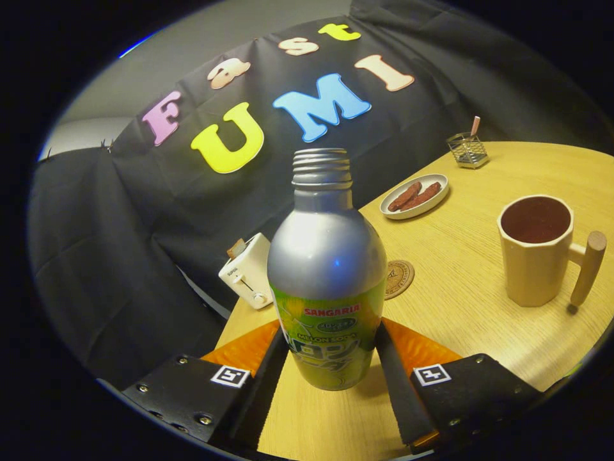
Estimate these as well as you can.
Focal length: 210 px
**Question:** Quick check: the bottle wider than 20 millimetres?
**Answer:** Yes

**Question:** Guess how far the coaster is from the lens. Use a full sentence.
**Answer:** The distance from the camera to the coaster is 312 millimetres.

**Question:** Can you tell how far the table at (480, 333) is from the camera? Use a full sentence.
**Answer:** In this image, the depth of the table is roughly 158 millimetres.

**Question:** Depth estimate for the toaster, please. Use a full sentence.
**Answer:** The camera is separated from the toaster by 435 millimetres.

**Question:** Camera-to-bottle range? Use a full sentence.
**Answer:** The bottle lies at roughly 83 millimetres from the camera.

